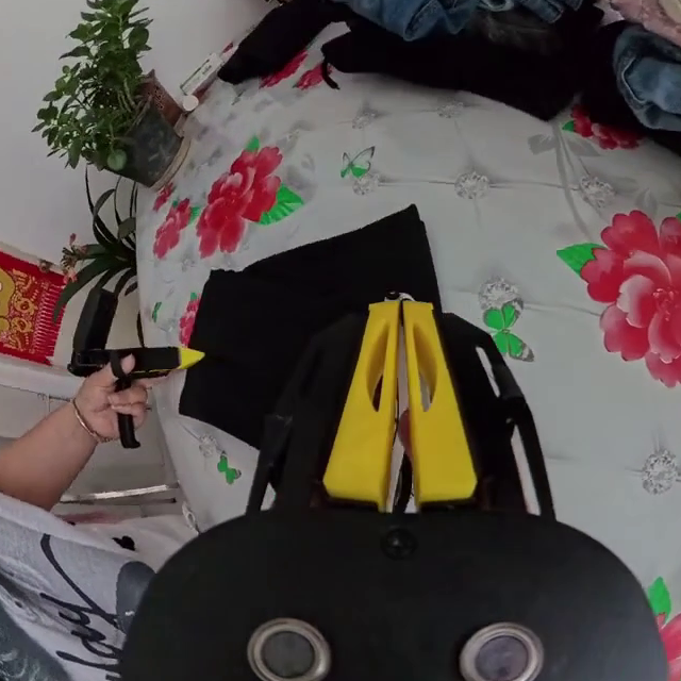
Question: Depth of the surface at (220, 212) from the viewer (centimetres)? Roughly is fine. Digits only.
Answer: 38

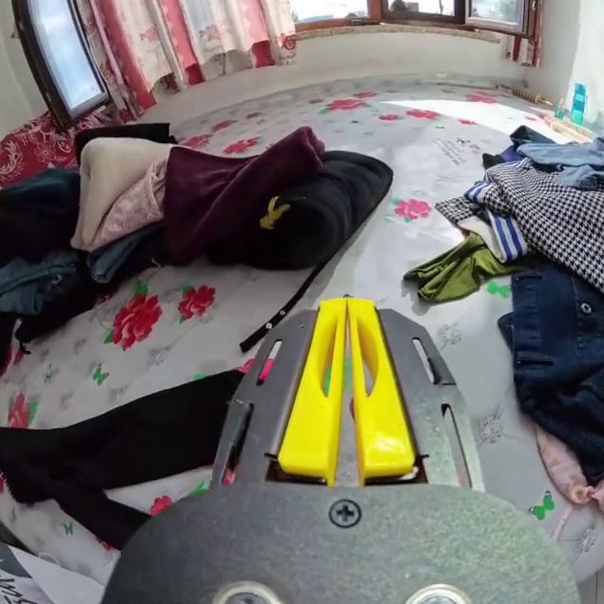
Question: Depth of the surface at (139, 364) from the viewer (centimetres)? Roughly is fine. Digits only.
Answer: 42

